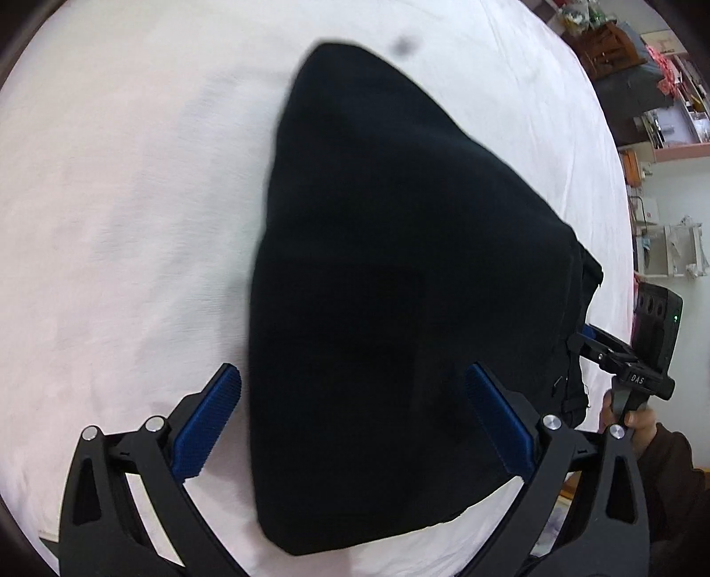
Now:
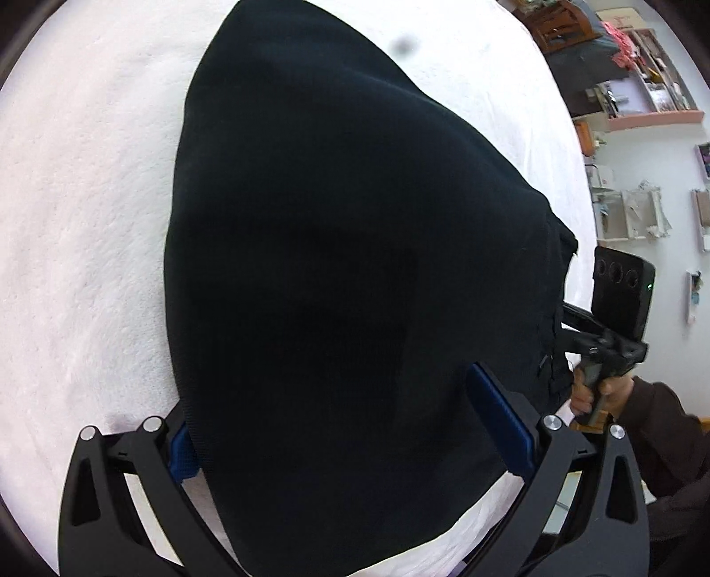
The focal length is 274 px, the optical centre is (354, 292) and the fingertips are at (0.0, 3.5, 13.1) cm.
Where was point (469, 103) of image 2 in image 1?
[513, 135]
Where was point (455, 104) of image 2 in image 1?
[499, 137]
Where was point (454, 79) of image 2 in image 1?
[500, 111]
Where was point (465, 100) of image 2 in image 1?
[509, 133]
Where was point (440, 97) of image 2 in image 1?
[485, 132]
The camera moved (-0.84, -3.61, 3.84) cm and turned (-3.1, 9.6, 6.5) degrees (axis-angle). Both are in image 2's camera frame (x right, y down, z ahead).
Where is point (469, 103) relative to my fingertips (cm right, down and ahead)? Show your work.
Same point in image 1: (513, 135)
Lens distortion: too large to triangulate
Depth by eye ~ 19.5 cm
Right of the camera ~ 10.8 cm
Down from the camera ~ -17.9 cm
Offset = (right, down, depth) - fingertips = (10.8, -17.9, 19.5) - (0.0, 3.5, 13.1) = (10.8, -21.4, 6.4) cm
Would closing now pinch that exact spot? no
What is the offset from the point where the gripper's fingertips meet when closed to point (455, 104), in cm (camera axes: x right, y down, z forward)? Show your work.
Same point in image 1: (499, 137)
Lens distortion: too large to triangulate
Depth by eye ~ 18.0 cm
Right of the camera ~ 8.5 cm
Down from the camera ~ -15.9 cm
Offset = (right, down, depth) - fingertips = (8.5, -15.9, 18.0) - (0.0, 3.5, 13.1) = (8.5, -19.4, 4.9) cm
Would closing now pinch that exact spot? no
